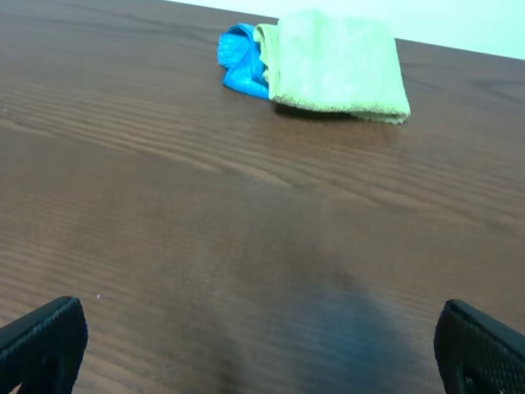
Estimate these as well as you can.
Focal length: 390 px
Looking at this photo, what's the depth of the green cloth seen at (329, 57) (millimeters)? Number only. 381
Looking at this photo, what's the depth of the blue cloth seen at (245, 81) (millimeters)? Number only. 414
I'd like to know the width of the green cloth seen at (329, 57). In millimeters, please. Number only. 144
